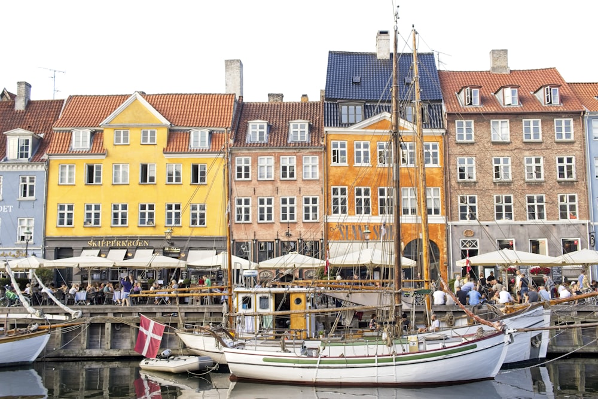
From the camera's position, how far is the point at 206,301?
30203 millimetres

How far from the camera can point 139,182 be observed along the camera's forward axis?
40.6m

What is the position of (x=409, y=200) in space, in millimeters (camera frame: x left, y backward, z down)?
(-6624, -39469, 72)

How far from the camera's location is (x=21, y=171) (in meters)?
40.8

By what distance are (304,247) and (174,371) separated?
1556cm

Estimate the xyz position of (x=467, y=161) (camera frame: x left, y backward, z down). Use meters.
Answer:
(-10.30, -40.09, -2.30)

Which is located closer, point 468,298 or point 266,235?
point 468,298

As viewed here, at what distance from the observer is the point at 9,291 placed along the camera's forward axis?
30.5m

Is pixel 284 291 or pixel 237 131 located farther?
pixel 237 131

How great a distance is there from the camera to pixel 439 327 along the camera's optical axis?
23391 millimetres

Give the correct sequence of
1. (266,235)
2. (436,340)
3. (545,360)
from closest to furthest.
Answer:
(436,340) < (545,360) < (266,235)

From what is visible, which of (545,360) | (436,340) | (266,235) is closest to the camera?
(436,340)

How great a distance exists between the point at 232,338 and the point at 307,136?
1912 cm

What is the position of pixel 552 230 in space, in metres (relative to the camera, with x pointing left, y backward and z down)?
(-15.05, -39.06, 1.81)

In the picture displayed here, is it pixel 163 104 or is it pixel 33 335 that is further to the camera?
pixel 163 104

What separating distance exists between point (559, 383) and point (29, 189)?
106 ft

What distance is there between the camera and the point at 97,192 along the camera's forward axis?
133 ft

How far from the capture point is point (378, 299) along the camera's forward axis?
1087 inches

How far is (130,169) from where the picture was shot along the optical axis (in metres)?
40.8

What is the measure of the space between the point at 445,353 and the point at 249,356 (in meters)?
6.64

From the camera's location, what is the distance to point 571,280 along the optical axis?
37344 mm

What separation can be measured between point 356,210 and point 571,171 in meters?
13.3

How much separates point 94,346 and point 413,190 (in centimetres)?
1978
